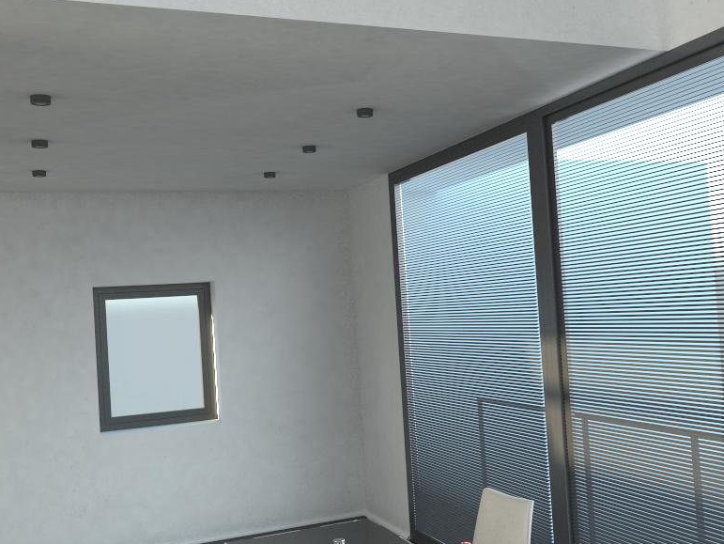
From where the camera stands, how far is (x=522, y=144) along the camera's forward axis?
4.49m

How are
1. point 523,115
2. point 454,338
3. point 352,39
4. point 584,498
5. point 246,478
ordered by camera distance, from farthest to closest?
1. point 246,478
2. point 454,338
3. point 523,115
4. point 584,498
5. point 352,39

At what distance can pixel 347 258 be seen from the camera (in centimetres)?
700

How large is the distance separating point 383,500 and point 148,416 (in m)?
1.95

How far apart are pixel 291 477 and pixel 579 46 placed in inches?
178

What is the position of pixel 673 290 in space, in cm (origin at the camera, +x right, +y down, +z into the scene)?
(132, 8, 345)

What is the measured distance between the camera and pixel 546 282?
4300 mm

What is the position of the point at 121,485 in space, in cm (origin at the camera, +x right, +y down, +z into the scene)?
(-178, 158, 625)

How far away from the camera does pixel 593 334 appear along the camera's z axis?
3987mm

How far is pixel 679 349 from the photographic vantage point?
340 centimetres

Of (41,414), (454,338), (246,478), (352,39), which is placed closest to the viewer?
(352,39)

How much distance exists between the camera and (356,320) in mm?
6941

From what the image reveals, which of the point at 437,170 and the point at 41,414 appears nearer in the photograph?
the point at 437,170

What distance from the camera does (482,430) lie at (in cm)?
501

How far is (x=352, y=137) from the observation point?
4821 millimetres

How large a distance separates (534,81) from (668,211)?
0.85 metres

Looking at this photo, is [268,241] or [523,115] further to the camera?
[268,241]

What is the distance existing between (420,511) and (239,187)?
109 inches

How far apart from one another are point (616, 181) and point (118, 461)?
4.29 m

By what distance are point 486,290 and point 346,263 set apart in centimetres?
230

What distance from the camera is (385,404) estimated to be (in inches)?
253

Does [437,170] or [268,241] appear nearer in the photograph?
[437,170]

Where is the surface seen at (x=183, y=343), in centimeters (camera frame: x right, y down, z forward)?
(-141, 57, 669)
